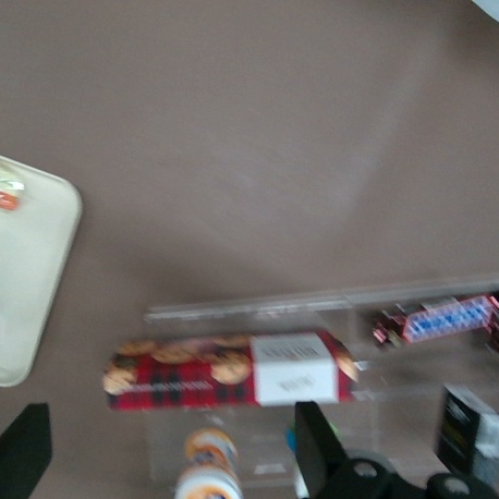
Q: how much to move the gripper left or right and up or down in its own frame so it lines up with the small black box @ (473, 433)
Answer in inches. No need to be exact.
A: Go 10 inches to the right and 5 inches down.
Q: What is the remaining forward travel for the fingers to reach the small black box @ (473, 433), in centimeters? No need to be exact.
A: Estimated 20 centimeters.
